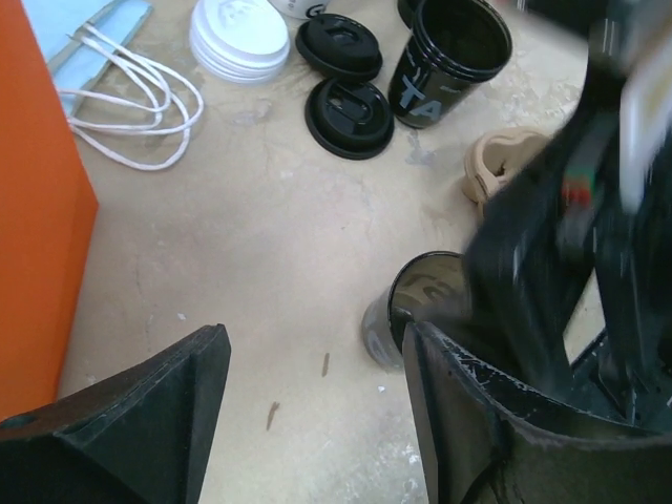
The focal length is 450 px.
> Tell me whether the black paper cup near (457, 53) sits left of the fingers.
no
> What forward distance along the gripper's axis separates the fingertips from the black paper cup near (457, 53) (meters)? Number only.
0.323
